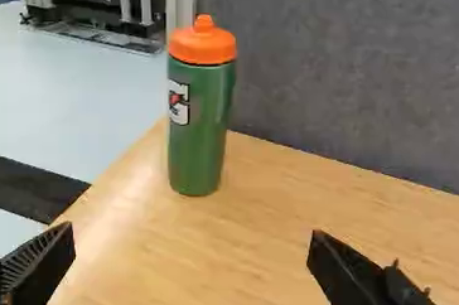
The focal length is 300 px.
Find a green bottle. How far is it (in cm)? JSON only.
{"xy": [201, 121], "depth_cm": 33.7}
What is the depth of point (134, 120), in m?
1.82
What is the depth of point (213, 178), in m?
0.41
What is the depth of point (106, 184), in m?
0.43
